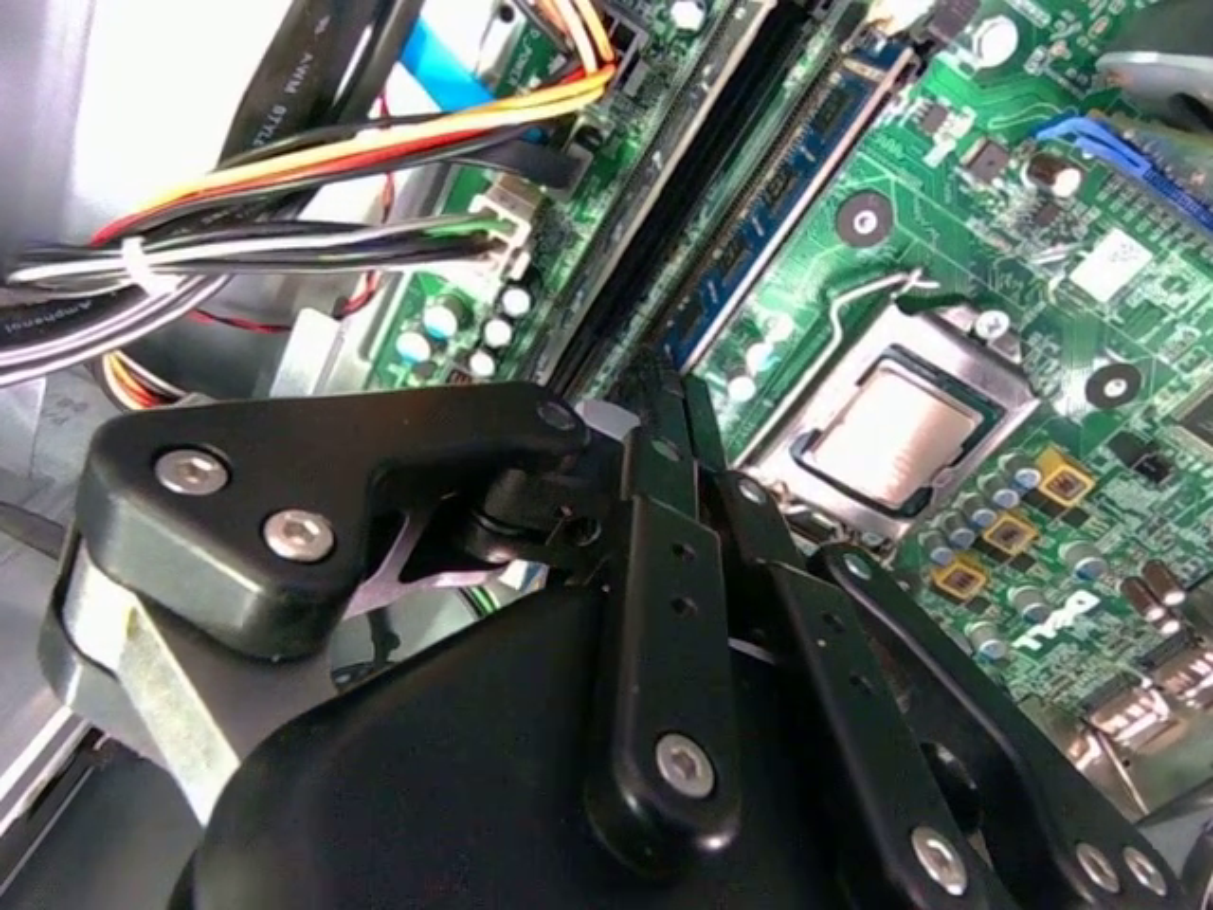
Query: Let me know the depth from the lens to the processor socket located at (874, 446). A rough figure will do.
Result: 18cm, roughly.
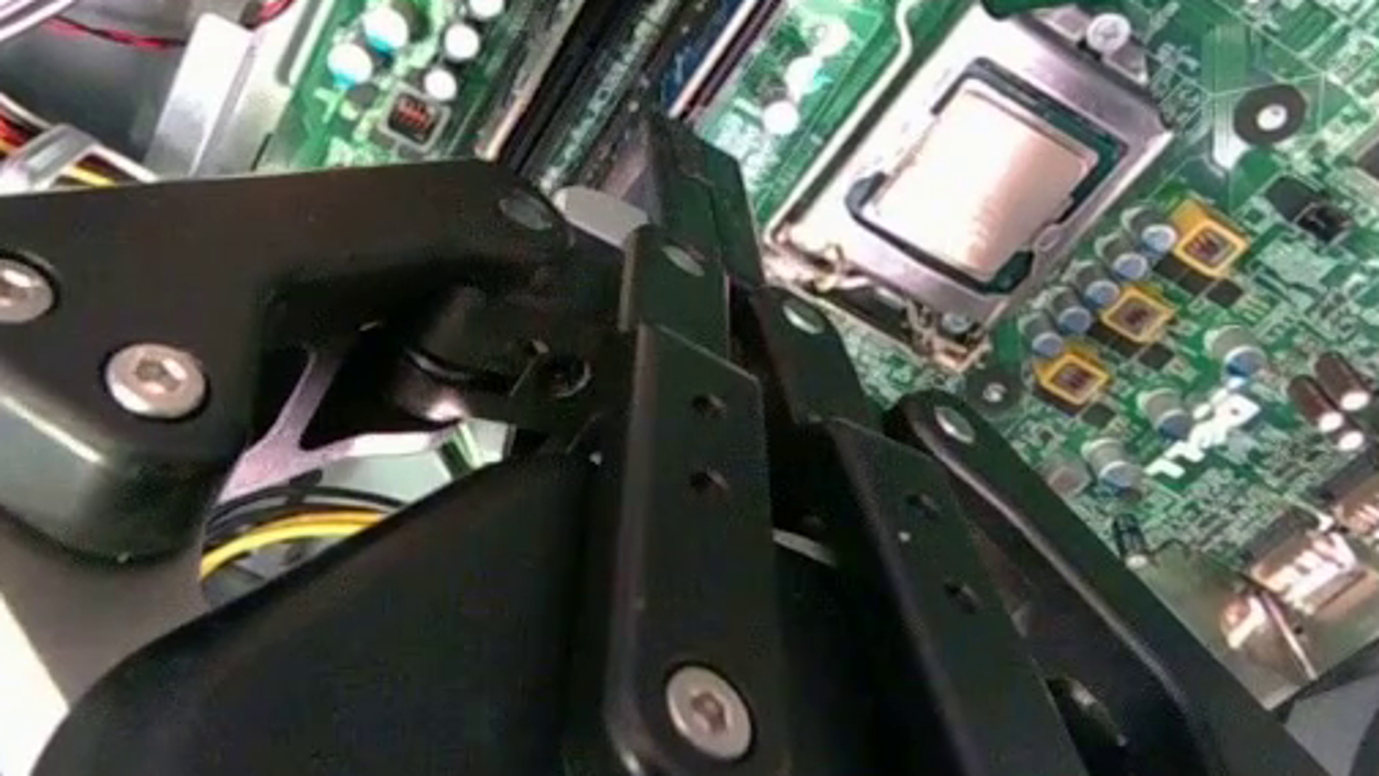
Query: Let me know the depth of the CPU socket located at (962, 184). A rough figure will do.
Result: 20cm, roughly.
